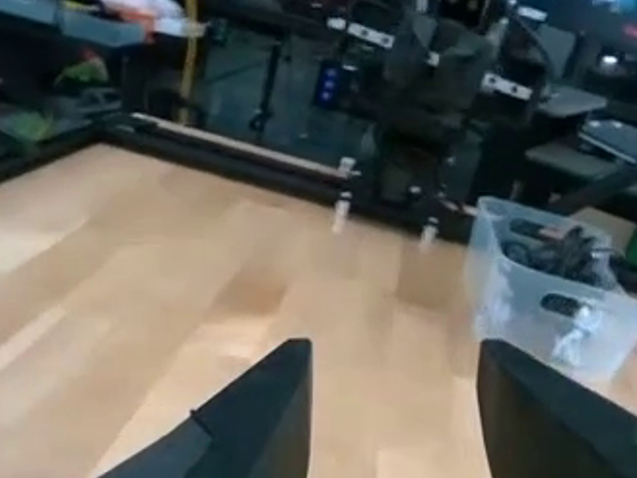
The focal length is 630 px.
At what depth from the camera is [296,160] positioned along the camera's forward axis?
0.91 meters

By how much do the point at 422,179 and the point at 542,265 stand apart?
21.9 centimetres

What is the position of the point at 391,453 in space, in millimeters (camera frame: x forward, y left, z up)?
(380, -45, -132)

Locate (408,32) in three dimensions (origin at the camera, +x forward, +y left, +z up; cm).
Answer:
(56.3, -8.1, 18.3)

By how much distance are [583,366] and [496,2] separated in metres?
0.33

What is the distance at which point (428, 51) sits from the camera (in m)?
0.56

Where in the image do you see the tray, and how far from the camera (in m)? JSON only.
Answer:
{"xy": [579, 323], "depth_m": 0.508}

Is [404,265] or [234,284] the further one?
[404,265]

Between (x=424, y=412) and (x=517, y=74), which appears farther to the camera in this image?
(x=517, y=74)

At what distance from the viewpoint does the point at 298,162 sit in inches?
35.89

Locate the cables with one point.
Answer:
[548, 247]

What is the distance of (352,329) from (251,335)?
0.293ft

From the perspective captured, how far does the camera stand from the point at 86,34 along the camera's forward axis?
2.05 meters

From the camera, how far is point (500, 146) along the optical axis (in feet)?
3.71

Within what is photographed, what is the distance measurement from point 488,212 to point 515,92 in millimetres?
132

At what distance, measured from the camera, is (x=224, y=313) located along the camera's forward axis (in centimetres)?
48.6

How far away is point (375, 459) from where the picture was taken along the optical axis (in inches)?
14.62

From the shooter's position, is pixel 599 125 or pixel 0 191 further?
pixel 599 125

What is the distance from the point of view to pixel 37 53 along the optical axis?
2169 millimetres
